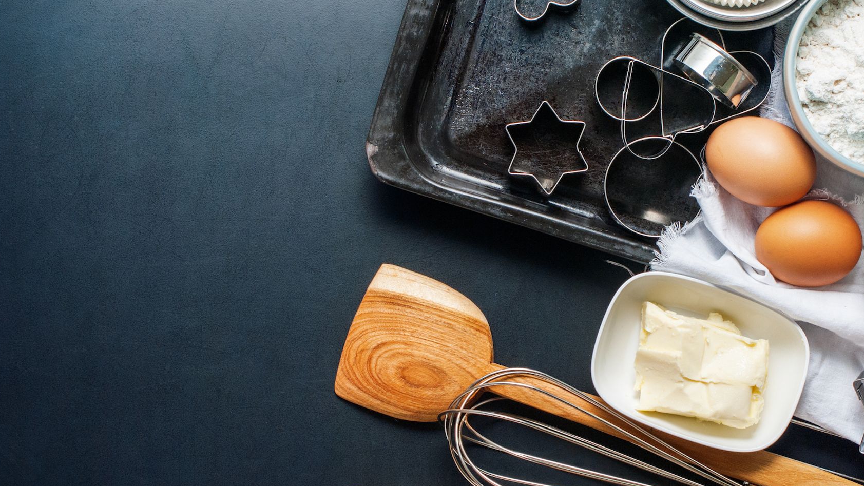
- Okay, point (265, 121) versus the brown egg located at (808, 243): which one's closer to the camera? Reply in plain English.
- The brown egg located at (808, 243) is the nearer one.
- Give me the depth of the wooden spatula. Report lengths in metres. Reply in plain English.
- It's roughly 0.441 m from the lens.
- What's the z-distance of point (435, 328) from the camera? Report lengths in metres. Reply in plain English.
- Estimated at 0.439 m.
- Let me know the depth of the block of butter. Report lengths in metres. Reply in plain English.
- Roughly 0.416 m from the viewpoint.
- Next, the distance between the wooden spatula located at (458, 350) and the block of butter located at (699, 367). Report lengths in metres. Reply in plain English.
- That's roughly 0.128 m.
